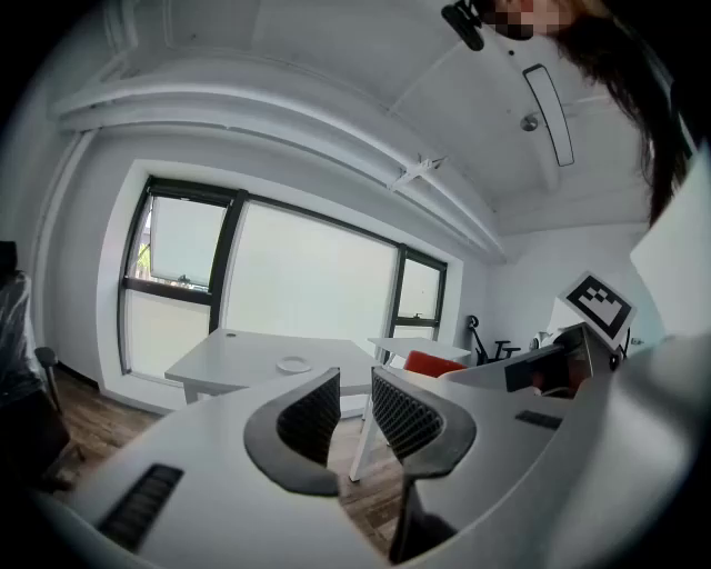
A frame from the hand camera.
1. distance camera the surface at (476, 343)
About 2.20m.
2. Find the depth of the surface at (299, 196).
About 1.12m.
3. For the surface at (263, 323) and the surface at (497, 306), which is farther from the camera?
The surface at (497, 306).
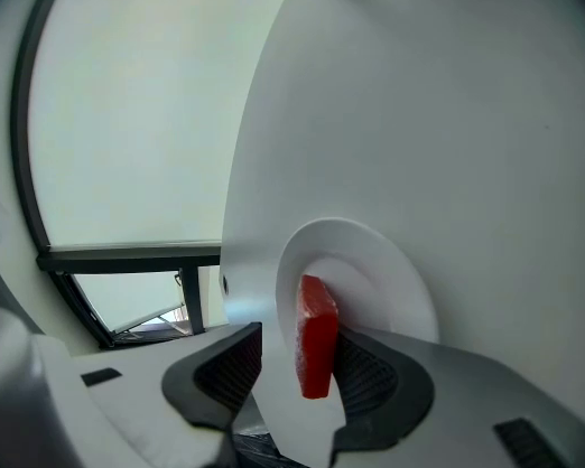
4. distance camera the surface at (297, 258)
About 0.15m.
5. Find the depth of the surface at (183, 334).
About 1.13m.
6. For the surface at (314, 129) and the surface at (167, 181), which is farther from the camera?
The surface at (167, 181).
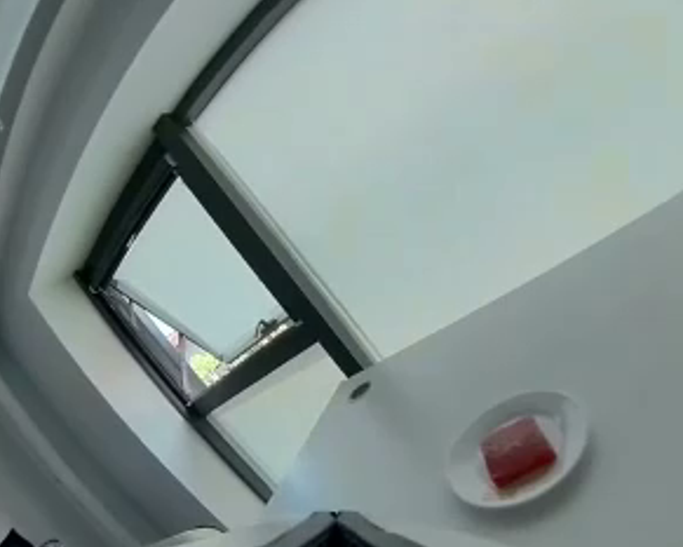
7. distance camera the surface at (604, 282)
About 0.45m.
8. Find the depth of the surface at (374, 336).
About 1.18m.
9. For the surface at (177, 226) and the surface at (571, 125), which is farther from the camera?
The surface at (177, 226).
